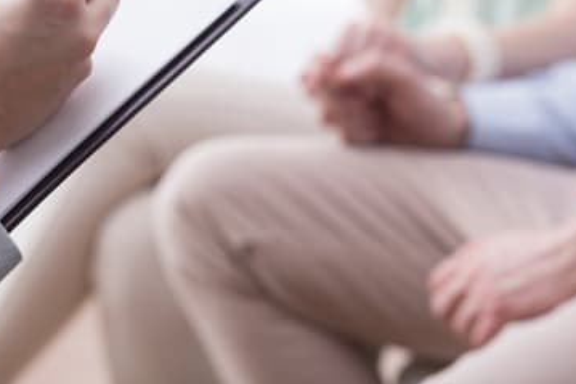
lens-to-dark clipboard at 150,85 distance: 125 cm
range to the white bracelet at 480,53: 191 cm
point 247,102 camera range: 193 cm
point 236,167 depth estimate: 175 cm
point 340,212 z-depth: 171 cm
